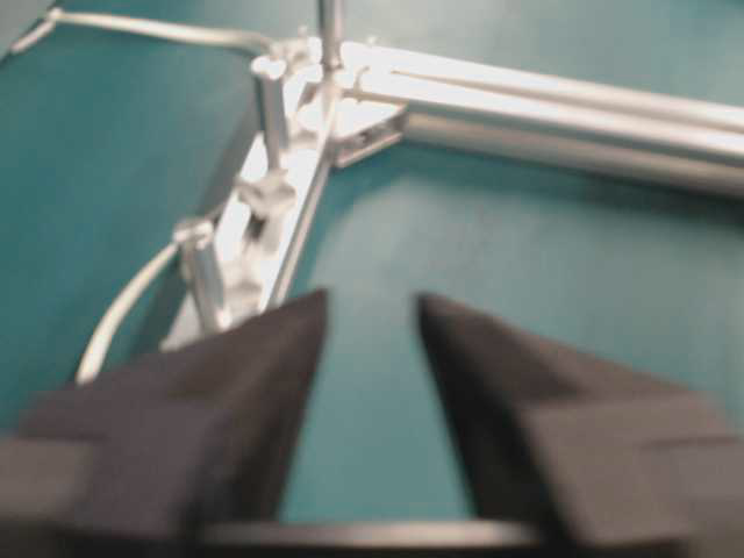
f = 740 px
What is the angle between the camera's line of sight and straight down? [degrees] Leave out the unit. 36
